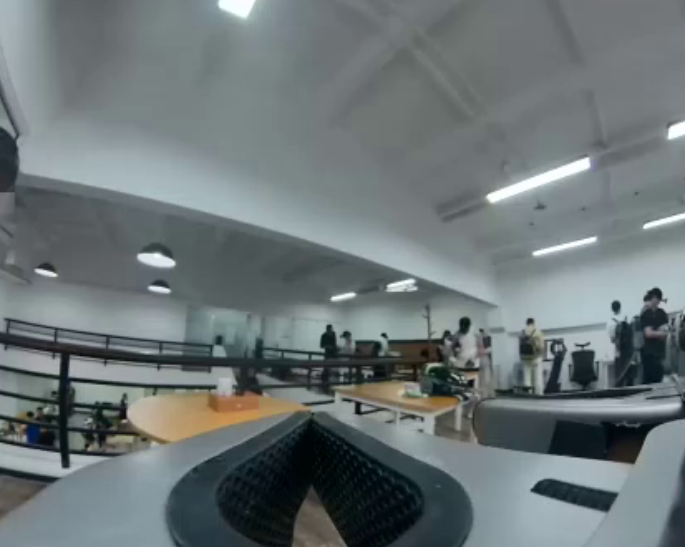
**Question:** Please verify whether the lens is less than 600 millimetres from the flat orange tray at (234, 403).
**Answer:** no

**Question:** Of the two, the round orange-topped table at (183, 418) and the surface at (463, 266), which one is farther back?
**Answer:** the surface at (463, 266)

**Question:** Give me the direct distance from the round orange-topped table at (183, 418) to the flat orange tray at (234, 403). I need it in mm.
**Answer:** roughly 289 millimetres

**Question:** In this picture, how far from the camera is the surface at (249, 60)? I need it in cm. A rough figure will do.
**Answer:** roughly 204 centimetres

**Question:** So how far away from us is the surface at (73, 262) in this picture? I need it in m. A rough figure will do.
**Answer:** roughly 3.94 metres

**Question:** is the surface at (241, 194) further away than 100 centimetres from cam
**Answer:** yes

